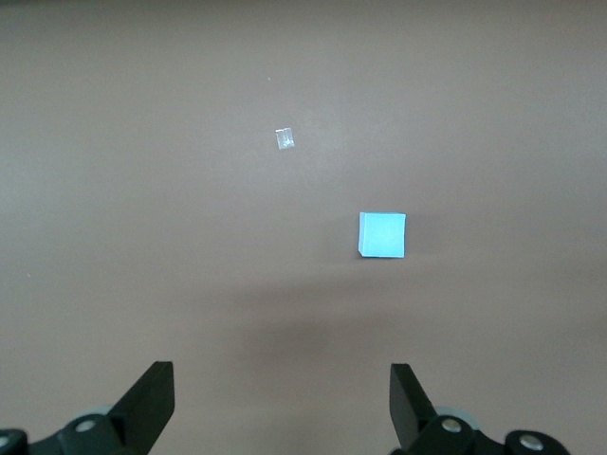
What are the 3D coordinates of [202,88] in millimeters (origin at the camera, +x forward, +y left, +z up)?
(563, 160, 220)

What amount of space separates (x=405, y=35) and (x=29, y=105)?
0.593 m

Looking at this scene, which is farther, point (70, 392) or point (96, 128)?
point (70, 392)

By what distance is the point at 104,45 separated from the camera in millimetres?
562

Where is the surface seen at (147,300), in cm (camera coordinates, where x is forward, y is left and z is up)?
(59.9, 26.0, -11.4)

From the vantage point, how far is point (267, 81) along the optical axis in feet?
1.833

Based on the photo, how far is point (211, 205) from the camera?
0.580m

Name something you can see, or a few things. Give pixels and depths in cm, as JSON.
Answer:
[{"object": "blue block", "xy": [382, 235], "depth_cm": 53.4}]

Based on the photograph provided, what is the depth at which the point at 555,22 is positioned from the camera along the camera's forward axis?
535 millimetres

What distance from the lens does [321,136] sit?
0.564 m

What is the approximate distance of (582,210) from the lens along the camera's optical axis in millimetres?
560

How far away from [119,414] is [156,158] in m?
0.524

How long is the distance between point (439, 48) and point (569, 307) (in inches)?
17.71

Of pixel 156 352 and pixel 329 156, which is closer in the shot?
pixel 329 156

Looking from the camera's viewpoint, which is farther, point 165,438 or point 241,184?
point 165,438

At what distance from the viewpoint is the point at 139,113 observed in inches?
22.45

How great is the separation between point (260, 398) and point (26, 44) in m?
0.673

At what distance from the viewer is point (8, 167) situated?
1.924 feet
